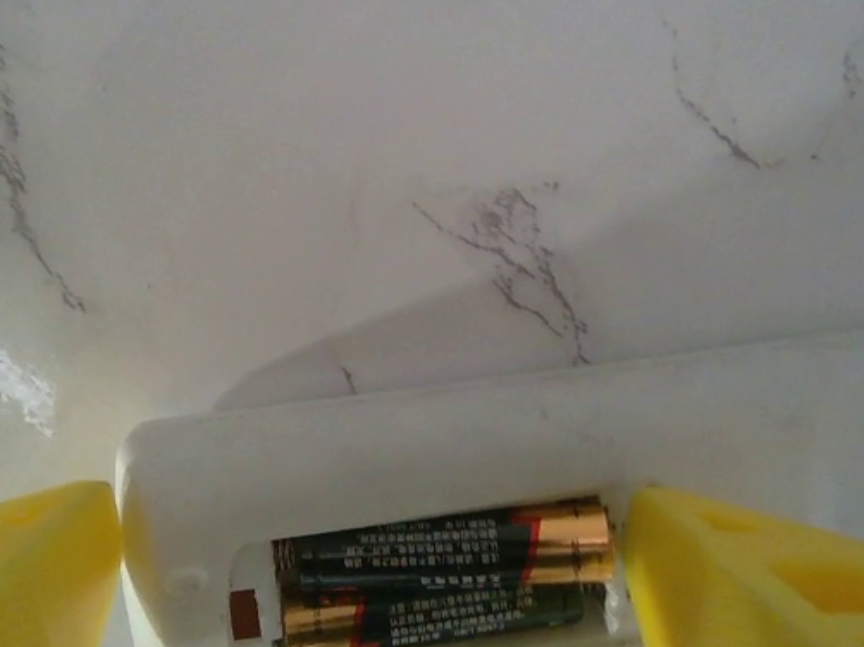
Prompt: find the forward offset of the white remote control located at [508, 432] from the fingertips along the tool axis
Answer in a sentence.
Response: It's 0.7 cm.

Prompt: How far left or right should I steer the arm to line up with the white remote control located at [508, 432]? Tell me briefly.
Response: Probably 1.9 cm to the right.

